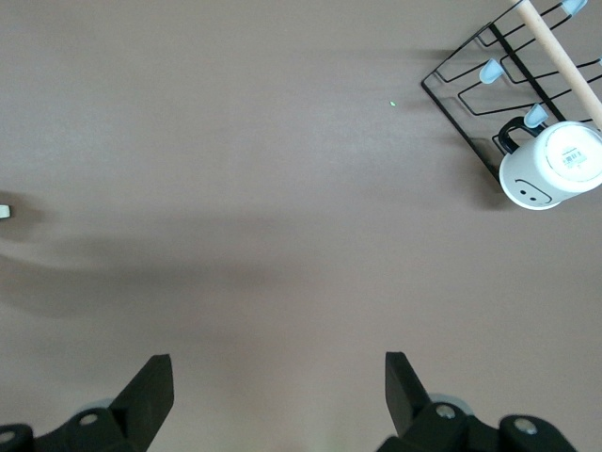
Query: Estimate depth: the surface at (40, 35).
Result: I'd estimate 21.7 in.
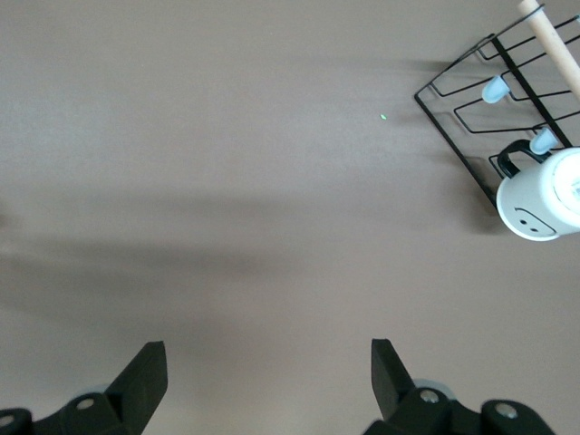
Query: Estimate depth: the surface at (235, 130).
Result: I'd estimate 20.0 in.
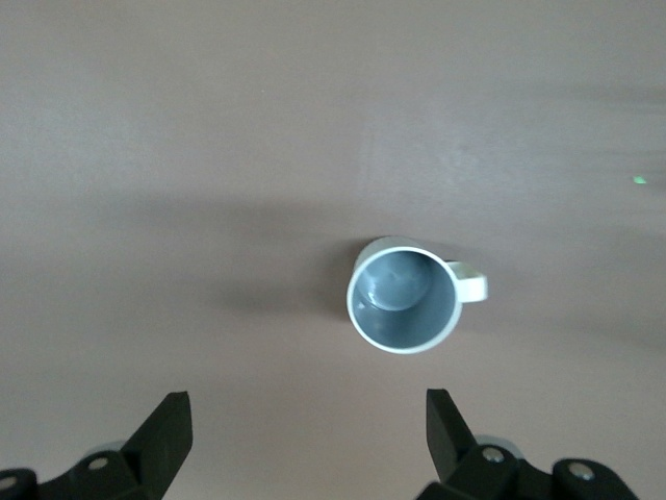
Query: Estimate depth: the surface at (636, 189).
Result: I'd estimate 14.2 in.
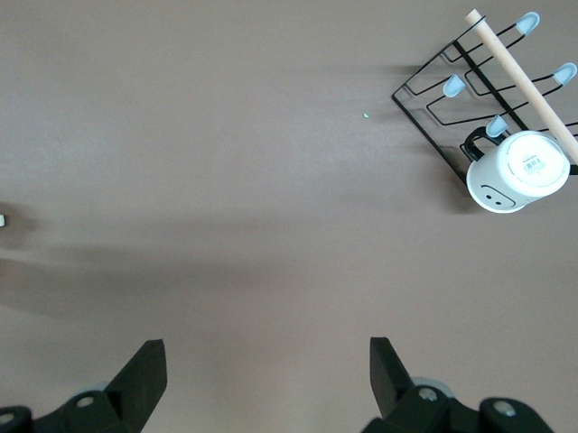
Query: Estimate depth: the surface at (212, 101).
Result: I'd estimate 22.6 in.
